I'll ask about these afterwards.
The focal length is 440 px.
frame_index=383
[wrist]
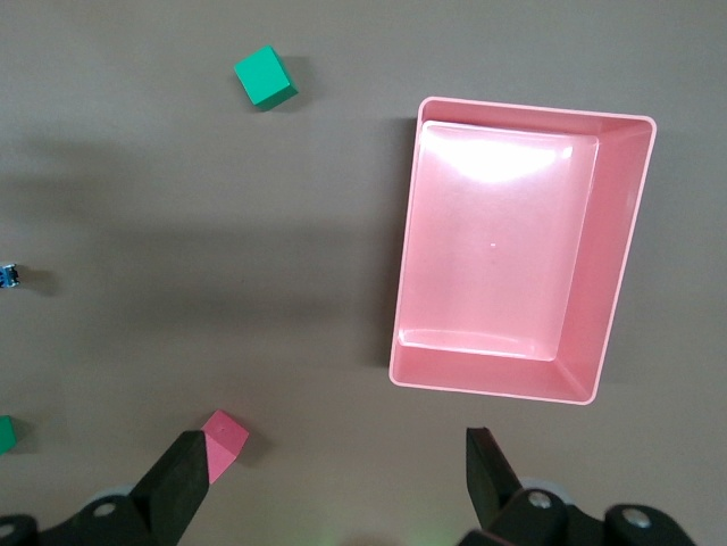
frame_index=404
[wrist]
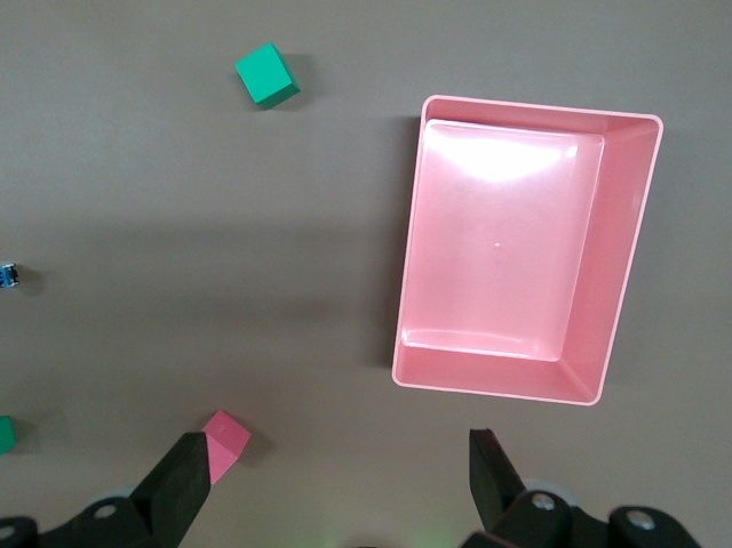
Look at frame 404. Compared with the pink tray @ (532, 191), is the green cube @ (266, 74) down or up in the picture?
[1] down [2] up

2

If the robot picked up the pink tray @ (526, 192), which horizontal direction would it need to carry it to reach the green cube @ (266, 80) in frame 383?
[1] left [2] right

1

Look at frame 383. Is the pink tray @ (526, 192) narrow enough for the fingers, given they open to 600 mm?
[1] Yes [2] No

1

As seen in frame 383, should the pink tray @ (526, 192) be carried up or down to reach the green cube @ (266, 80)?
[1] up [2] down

1

